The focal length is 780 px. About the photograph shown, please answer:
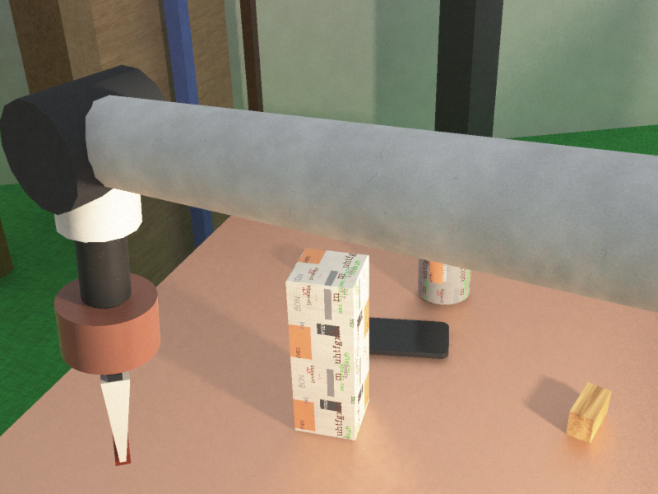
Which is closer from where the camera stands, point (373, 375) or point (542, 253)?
point (542, 253)

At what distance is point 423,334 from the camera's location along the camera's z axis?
1.026 meters

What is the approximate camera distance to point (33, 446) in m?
0.877

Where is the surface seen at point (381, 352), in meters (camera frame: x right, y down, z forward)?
(0.067, 0.135, 1.001)

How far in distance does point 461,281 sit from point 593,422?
0.967 ft

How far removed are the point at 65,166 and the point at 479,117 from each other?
2.373m

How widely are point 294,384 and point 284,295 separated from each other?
292 millimetres

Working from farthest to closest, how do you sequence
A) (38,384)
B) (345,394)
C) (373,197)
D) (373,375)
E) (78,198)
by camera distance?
(38,384) → (373,375) → (345,394) → (78,198) → (373,197)

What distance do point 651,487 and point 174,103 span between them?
624 millimetres

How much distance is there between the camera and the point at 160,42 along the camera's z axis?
2.024 meters

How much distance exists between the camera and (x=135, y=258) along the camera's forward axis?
2.070 metres

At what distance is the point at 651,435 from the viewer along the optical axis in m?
0.865

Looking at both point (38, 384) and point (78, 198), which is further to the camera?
point (38, 384)

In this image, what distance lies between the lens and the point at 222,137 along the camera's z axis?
0.449 meters

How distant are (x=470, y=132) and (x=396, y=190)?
7.601 feet

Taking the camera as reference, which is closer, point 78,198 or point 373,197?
point 373,197

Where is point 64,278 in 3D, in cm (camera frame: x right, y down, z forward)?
(-95.5, 11.4, 282.0)

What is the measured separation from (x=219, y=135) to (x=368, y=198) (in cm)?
11.4

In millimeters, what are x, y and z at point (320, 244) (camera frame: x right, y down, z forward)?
(-14, -3, 1259)

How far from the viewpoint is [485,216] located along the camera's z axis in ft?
1.130

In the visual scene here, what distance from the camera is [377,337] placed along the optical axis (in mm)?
1023

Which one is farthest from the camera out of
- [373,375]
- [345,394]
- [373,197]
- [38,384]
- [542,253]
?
[38,384]

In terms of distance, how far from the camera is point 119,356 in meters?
0.626
